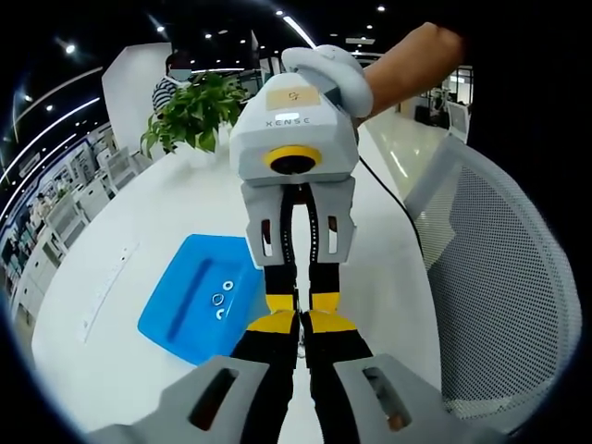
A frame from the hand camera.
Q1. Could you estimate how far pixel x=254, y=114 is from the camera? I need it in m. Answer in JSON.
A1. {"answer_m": 0.075}

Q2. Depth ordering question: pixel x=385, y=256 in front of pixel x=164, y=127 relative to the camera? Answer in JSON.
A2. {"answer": true}

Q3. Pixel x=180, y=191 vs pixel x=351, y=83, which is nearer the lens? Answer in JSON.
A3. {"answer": "pixel x=351, y=83"}

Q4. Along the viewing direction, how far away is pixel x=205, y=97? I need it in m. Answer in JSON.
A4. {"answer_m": 0.452}

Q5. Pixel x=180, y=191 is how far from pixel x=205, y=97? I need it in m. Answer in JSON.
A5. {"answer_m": 0.299}

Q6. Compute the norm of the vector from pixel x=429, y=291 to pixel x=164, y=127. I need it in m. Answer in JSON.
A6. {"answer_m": 0.774}

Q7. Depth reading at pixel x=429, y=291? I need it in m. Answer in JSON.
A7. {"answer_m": 0.205}

